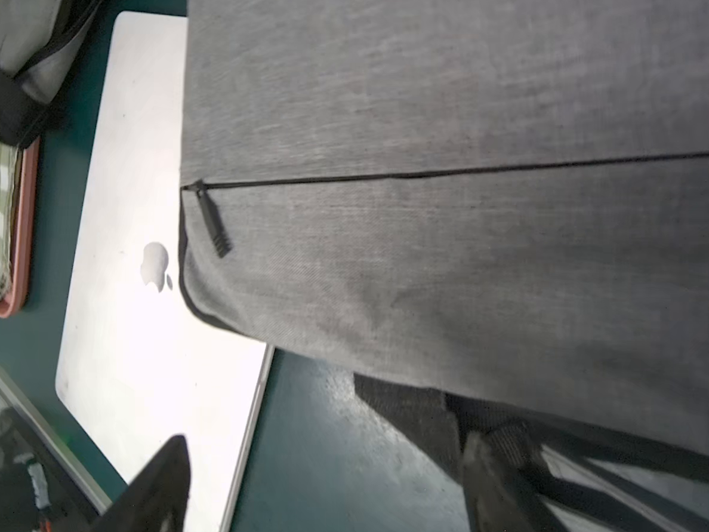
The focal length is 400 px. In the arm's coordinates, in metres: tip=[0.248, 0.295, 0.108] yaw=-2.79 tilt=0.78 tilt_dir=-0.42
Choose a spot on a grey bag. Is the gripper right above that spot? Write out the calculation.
Grey bag: at (531, 190)
Where the gripper would land: (412, 392)
Offset right in the image: about 0.040 m
Offset up in the image: about 0.063 m
Image right, in the arm's axes = (cos(yaw), sin(yaw)) = (cos(-2.79), sin(-2.79)) = (-0.939, -0.344)
Image up, in the arm's axes = (-sin(yaw), cos(yaw)) = (0.344, -0.939)
Move = offset right * image right + offset up * image up = 0.040 * (-0.939, -0.344) + 0.063 * (0.344, -0.939) = (-0.016, -0.073) m
Target = tip + move = (0.248, 0.295) + (-0.016, -0.073) = (0.232, 0.222) m
Length of the move = sqrt((-0.016)^2 + (-0.073)^2) = 0.075 m
Lined up (within 0.02 m)? 0.075 >= 0.02, so no
